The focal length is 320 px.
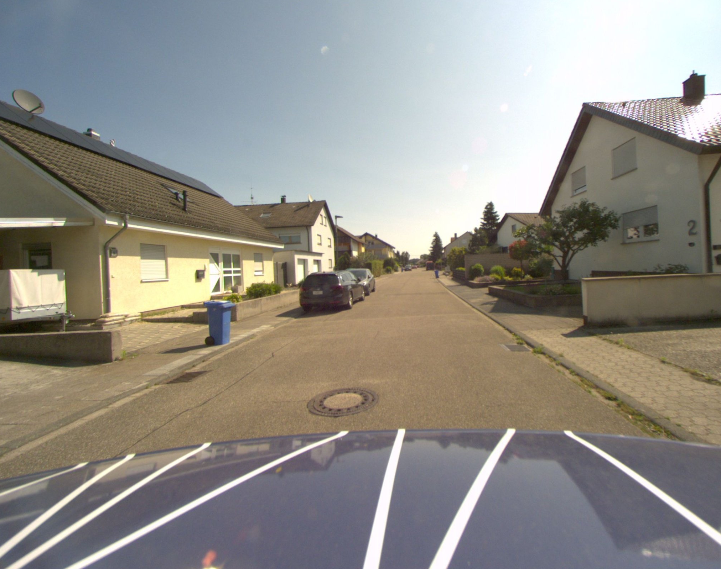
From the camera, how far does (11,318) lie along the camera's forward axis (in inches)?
341

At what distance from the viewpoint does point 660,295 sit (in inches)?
236

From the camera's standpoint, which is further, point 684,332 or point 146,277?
point 146,277

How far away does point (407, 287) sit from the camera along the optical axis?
913 inches

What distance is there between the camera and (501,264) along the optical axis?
2149 centimetres

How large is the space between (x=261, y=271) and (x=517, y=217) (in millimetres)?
30441

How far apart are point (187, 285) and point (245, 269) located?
4.50m

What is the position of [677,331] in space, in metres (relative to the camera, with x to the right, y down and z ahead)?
(6.57, 1.00, 5.96)

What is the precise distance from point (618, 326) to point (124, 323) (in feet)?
42.6

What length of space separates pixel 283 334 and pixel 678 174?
13074 mm

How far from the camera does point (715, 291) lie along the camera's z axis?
5.80 metres

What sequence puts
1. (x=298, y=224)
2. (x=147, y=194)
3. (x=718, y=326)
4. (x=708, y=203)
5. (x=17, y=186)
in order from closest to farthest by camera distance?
(x=718, y=326), (x=708, y=203), (x=17, y=186), (x=147, y=194), (x=298, y=224)

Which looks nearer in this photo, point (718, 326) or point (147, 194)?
point (718, 326)

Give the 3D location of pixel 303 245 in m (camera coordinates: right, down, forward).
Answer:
(-6.05, -4.53, 37.40)

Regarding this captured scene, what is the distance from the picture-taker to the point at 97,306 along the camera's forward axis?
1031 cm

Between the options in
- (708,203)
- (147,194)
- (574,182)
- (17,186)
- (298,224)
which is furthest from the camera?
(298,224)

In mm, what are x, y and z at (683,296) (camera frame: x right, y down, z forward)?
(6730, 256, 5927)

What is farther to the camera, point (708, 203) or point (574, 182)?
point (574, 182)

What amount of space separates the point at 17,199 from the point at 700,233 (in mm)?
19836

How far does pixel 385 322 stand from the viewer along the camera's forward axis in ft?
31.3

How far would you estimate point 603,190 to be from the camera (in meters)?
12.9

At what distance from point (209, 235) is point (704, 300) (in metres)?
15.8

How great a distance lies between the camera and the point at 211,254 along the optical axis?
15.5m
